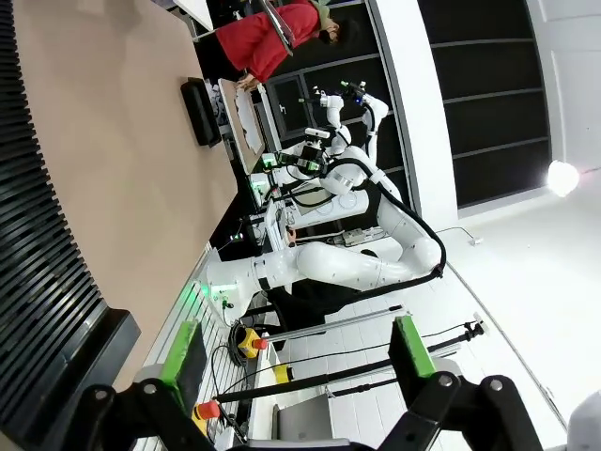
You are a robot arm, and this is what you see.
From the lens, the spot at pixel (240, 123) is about 207.7 cm away.
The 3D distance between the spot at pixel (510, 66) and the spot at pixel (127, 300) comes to 590.9 cm.
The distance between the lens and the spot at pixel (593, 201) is 409.8 cm.
